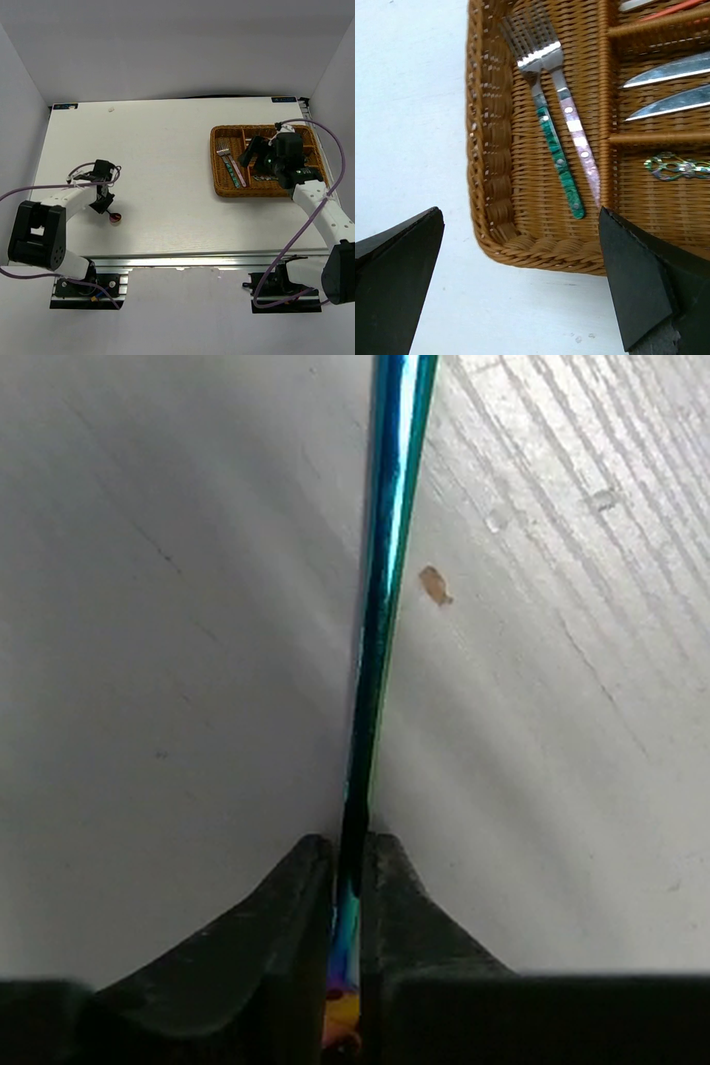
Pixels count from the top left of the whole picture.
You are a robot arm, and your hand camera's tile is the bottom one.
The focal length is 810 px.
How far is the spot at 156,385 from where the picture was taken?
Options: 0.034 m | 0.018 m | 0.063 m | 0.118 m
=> 0.118 m
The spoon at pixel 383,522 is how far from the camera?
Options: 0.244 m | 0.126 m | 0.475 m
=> 0.126 m
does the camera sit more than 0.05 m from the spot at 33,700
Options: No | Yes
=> Yes
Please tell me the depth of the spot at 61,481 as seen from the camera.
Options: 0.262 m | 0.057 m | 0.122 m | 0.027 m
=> 0.122 m
